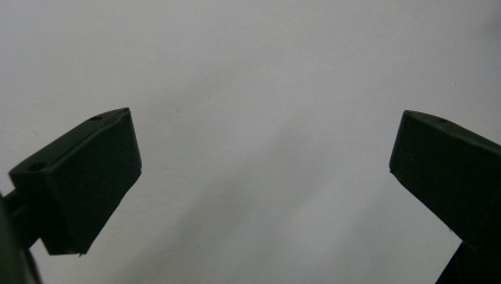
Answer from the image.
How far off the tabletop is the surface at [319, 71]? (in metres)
It's 0.000 metres up.
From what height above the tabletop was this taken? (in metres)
The camera is at 0.151 metres.
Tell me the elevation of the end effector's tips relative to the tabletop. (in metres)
I'd estimate 0.056 metres.
